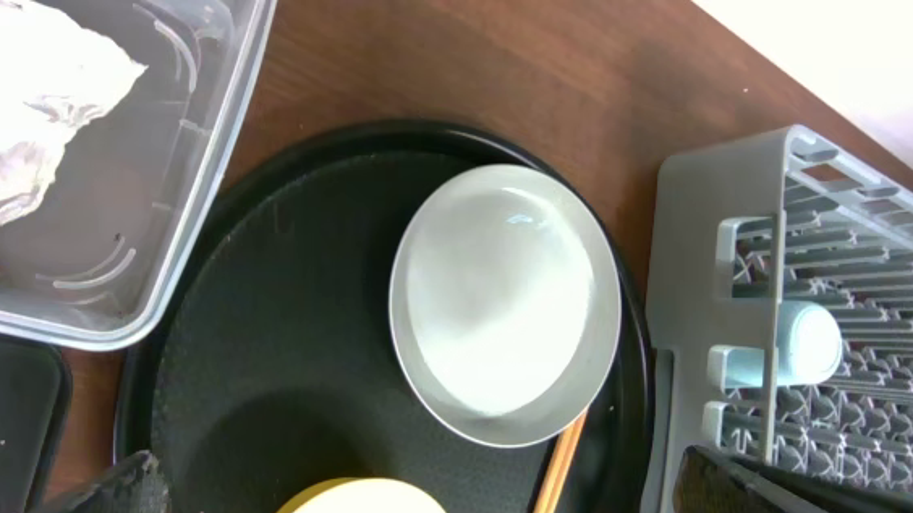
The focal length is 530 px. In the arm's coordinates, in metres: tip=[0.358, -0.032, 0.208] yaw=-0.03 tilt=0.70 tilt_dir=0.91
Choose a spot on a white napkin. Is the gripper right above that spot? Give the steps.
White napkin: pixel (4, 81)
Where the gripper would land: (248, 384)
Offset right in the image ≈ -0.109 m
Offset up in the image ≈ 0.133 m
Image right, in the arm's axes = (cos(yaw), sin(yaw)) = (cos(-0.03), sin(-0.03)) = (1.000, -0.030)
Image up, in the arm's axes = (-sin(yaw), cos(yaw)) = (0.030, 1.000)
Move = offset right × image right + offset up × image up = -0.109 × (1.000, -0.030) + 0.133 × (0.030, 1.000) = (-0.105, 0.136) m
Goal = tip + move = (0.358, -0.032) + (-0.105, 0.136) = (0.253, 0.104) m
Length of the move = √((-0.105)² + 0.136²) = 0.172 m
Lined up (within 0.02 m)? 0.172 ≥ 0.02, so no
